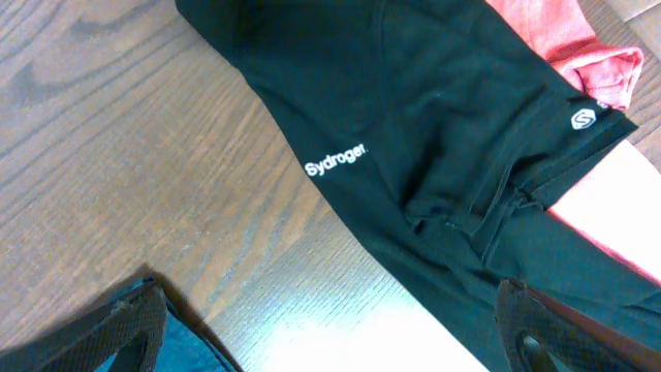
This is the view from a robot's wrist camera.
Q1. Is the red-pink cloth at pixel (600, 67) positioned to the left or right of the gripper in this frame? Answer in a sentence.
A1. With the gripper as reference, the red-pink cloth at pixel (600, 67) sits to the right.

Q2. Current distance from fingertips to the black fabric garment at pixel (444, 134)? Reply in plain English.
A2. Distance from the fingertips to the black fabric garment at pixel (444, 134): 0.236 metres.

Q3. Still short of the red-pink cloth at pixel (600, 67) after the jaws advance 0.1 metres straight ahead? Yes or no?
A3. yes

Q4. The red-pink cloth at pixel (600, 67) - up or down from the gripper axis in the wrist image? Answer in a sentence.
A4. For the jaws to point directly at the red-pink cloth at pixel (600, 67), the camera frame direction is up.

